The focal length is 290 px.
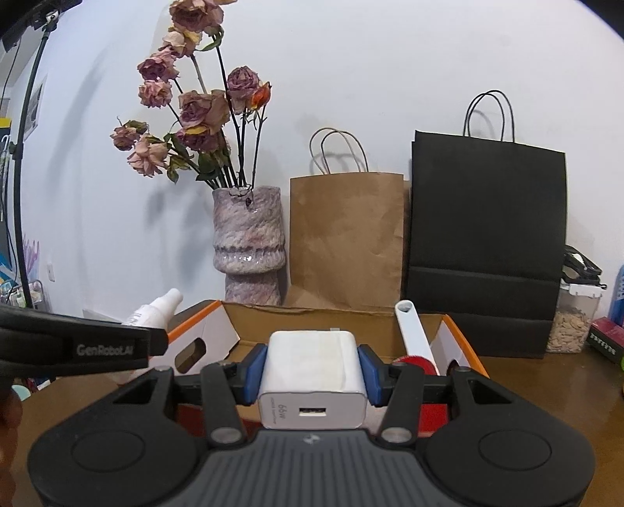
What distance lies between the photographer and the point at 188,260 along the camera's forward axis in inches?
26.53

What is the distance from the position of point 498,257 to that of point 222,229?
439 millimetres

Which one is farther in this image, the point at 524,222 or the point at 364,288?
the point at 364,288

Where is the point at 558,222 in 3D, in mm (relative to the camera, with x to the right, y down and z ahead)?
(358, -87, 304)

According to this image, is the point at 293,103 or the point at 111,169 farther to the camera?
the point at 111,169

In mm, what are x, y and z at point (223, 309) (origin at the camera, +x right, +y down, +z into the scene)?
(-133, 41, 414)

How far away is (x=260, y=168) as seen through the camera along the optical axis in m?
0.553

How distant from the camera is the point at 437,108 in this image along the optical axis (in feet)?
1.368

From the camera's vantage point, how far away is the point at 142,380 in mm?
76

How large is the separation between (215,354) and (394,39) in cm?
63.5

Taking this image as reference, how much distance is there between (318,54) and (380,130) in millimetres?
213

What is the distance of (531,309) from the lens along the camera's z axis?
346 millimetres

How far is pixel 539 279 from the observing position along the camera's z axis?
0.334 m

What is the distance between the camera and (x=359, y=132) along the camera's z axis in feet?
1.560

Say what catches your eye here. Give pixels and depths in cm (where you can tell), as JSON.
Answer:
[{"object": "white charger block", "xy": [312, 380], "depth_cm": 10.5}, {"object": "spray bottle", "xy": [156, 308], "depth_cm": 19.0}, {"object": "jar", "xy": [575, 324]}]

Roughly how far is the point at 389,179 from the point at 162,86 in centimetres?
44.9

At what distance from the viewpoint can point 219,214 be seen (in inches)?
18.26

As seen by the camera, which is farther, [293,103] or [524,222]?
[293,103]
